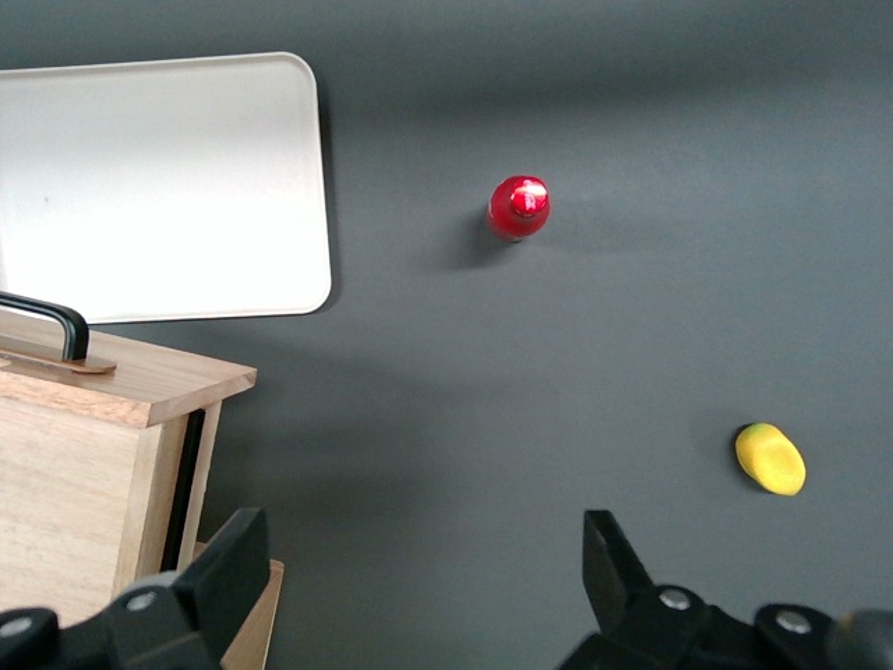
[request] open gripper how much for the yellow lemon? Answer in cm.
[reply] 5.2 cm
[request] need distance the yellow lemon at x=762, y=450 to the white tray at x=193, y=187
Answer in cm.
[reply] 66.7 cm
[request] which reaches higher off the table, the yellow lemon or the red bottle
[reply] the red bottle
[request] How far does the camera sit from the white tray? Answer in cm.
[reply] 57.3 cm
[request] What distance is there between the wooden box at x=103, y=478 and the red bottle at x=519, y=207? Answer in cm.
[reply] 34.5 cm
